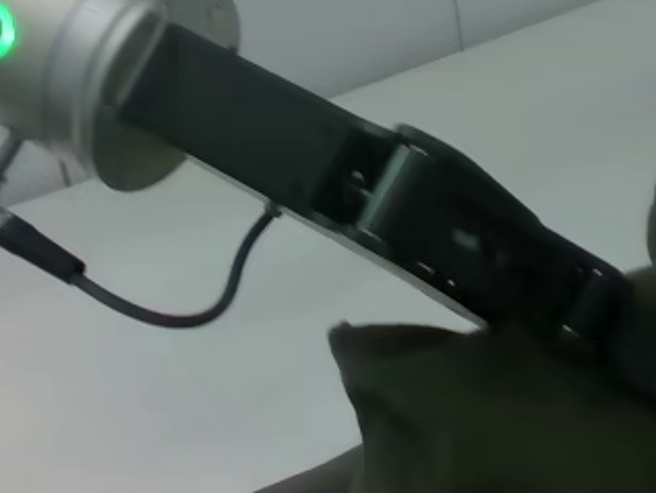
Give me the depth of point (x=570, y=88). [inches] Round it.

Its depth is about 37 inches.

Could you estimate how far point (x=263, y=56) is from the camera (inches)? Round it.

Around 40 inches.

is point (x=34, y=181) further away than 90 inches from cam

nope

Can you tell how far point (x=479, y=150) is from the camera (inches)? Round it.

About 33 inches from the camera.

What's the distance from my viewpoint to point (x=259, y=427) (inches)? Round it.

Depth: 21 inches.

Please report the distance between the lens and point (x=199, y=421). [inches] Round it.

22 inches, roughly.

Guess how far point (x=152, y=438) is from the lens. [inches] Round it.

I'd say 22 inches.

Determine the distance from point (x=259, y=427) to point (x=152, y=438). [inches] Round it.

Looks like 2 inches.

